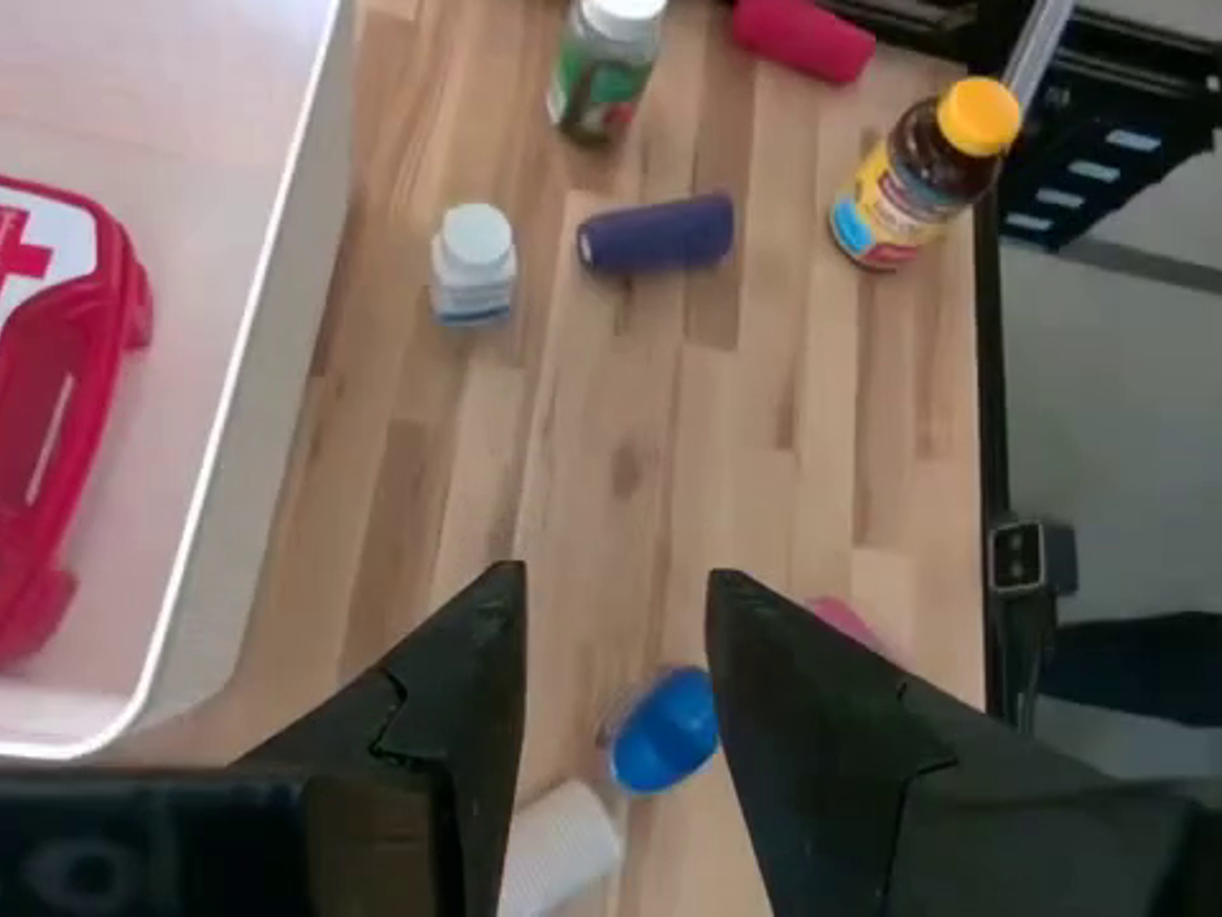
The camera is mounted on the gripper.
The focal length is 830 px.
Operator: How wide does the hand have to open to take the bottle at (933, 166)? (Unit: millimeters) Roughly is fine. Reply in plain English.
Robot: Just about 69mm.
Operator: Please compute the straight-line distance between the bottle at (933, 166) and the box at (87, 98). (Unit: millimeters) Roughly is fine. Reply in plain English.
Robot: ~520mm
